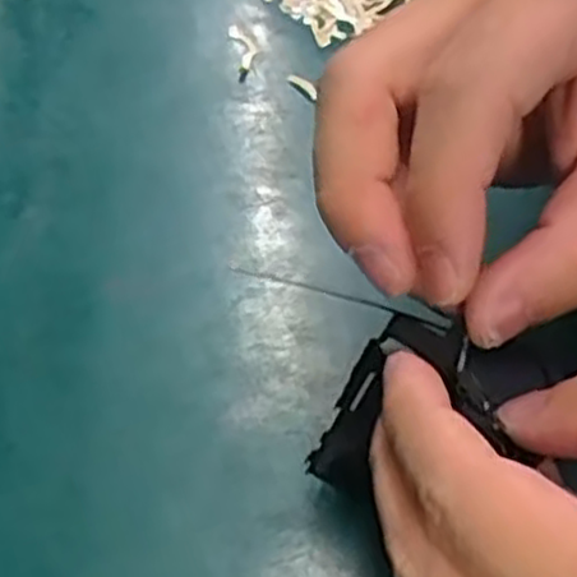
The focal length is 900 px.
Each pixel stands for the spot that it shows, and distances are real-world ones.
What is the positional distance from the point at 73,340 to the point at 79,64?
148mm

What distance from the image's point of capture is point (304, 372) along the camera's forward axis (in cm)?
29.6

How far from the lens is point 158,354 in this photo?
0.304m

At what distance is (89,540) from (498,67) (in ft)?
0.576

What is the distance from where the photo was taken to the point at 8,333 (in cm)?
30.7

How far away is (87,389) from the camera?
0.971 ft

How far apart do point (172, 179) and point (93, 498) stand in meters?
0.134

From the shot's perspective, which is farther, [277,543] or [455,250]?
[277,543]

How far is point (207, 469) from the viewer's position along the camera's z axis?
0.913ft

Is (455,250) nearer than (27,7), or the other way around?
(455,250)

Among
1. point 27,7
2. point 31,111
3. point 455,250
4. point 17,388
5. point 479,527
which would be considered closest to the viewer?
point 479,527

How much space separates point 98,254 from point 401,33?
0.158 m

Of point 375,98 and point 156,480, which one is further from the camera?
point 156,480

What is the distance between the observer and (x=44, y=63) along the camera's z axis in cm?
39.3

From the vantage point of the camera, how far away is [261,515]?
0.268 meters

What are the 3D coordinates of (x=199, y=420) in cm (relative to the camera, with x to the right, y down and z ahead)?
(-2.8, 4.2, 28.9)

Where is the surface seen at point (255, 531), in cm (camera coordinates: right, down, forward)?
(-0.9, 7.1, 26.5)

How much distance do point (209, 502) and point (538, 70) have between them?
6.15 inches

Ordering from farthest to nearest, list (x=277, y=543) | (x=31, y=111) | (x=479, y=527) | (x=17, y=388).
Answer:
1. (x=31, y=111)
2. (x=17, y=388)
3. (x=277, y=543)
4. (x=479, y=527)

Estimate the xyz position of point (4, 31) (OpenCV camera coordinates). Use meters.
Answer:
(-0.127, -0.115, 0.401)

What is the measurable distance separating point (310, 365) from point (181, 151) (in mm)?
119

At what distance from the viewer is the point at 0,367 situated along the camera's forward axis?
0.298 meters

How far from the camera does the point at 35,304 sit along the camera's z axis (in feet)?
1.036
